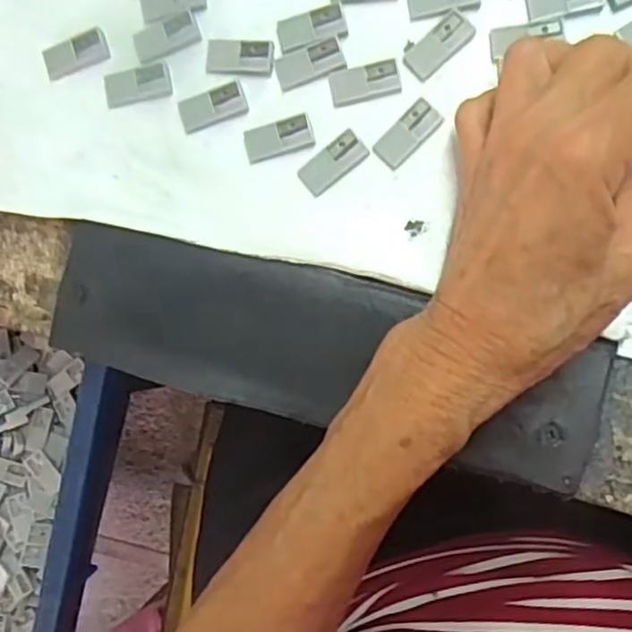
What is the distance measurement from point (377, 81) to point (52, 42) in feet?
0.466

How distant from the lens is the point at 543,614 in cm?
27.1

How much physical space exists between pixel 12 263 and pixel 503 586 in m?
0.253

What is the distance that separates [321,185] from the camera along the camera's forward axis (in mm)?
266

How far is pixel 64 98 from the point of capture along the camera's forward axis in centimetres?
28.4

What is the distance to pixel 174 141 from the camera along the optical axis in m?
0.277

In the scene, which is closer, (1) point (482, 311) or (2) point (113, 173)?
(1) point (482, 311)

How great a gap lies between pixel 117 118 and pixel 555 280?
19.2 centimetres

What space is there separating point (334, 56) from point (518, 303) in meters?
0.138

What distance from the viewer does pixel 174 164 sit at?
0.276m

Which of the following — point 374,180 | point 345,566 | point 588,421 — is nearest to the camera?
point 345,566

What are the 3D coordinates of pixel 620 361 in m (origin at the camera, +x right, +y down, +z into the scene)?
(0.115, 0.017, 0.250)

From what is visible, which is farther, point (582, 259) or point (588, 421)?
point (588, 421)

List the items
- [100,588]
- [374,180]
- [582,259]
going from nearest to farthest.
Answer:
[582,259], [374,180], [100,588]

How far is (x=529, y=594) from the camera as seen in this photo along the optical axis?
28.1 centimetres

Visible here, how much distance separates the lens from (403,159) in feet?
0.860

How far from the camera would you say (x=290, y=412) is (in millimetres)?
254

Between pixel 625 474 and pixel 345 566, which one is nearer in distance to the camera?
pixel 345 566

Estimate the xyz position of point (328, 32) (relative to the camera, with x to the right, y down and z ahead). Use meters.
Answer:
(0.005, -0.116, 0.270)

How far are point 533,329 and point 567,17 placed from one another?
0.141 m

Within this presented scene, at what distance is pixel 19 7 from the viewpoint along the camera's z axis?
289 mm

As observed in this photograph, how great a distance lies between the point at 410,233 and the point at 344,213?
2.8 centimetres

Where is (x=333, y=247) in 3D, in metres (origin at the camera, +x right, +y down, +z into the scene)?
(0.007, -0.027, 0.261)
